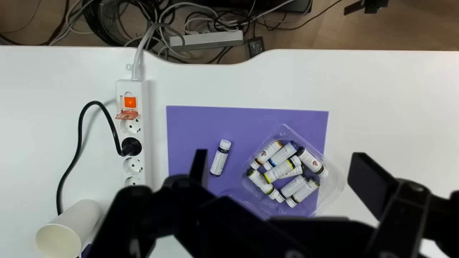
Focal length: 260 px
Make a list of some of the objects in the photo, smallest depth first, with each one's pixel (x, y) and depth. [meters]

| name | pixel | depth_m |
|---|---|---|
| white paper cup | [65, 237] | 0.488 |
| white power strip | [132, 96] | 0.492 |
| black power plug | [131, 146] | 0.501 |
| small white bottle | [276, 172] | 0.516 |
| small white bottle | [290, 148] | 0.520 |
| small white bottle | [273, 148] | 0.521 |
| small white bottle | [309, 160] | 0.525 |
| small white bottle | [220, 157] | 0.529 |
| small white bottle | [299, 170] | 0.531 |
| purple sheet | [189, 129] | 0.537 |
| small white bottle | [256, 177] | 0.539 |
| small white bottle | [299, 196] | 0.550 |
| clear plastic container | [248, 195] | 0.579 |
| white power strip | [198, 41] | 1.321 |
| black power adapter | [255, 45] | 1.384 |
| black cable bundle | [104, 20] | 1.389 |

